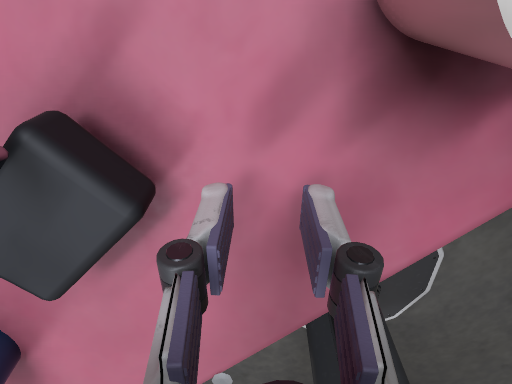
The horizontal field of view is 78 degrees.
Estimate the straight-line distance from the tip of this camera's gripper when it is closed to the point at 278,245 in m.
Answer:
0.096

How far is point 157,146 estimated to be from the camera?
190 mm

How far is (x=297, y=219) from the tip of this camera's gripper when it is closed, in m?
0.084

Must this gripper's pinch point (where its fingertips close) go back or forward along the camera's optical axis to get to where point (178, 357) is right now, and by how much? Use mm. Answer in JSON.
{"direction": "back", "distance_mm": 64}

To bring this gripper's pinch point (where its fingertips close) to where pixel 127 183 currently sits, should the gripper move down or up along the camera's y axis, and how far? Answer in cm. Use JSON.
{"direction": "up", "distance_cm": 1.8}

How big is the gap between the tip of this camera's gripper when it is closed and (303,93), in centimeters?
8.0

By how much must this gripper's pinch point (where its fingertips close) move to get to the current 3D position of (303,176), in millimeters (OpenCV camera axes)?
(25, -24, 63)

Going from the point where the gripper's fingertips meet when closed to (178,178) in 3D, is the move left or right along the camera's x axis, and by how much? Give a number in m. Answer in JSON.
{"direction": "left", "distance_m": 0.054}

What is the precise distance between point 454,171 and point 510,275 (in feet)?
4.752

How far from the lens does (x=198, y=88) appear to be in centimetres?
17.2

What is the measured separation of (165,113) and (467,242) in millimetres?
1340

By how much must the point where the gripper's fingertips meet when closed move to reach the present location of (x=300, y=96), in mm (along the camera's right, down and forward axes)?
(20, -67, 37)

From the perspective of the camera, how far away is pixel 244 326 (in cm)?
27.6

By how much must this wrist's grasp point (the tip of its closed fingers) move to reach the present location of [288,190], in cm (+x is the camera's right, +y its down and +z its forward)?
(1.6, -1.5, 6.8)

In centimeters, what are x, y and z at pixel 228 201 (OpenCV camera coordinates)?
(-1.2, 0.4, 13.2)

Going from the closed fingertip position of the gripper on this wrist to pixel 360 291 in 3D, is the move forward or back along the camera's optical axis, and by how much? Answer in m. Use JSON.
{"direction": "back", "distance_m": 0.047}

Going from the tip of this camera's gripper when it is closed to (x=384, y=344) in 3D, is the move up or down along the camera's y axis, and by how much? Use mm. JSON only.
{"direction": "down", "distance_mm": 26}

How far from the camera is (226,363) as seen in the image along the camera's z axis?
12.01 inches

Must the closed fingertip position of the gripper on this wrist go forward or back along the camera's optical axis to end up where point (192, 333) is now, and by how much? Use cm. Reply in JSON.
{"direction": "back", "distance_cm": 5.0}

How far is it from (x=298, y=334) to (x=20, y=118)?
5.019ft
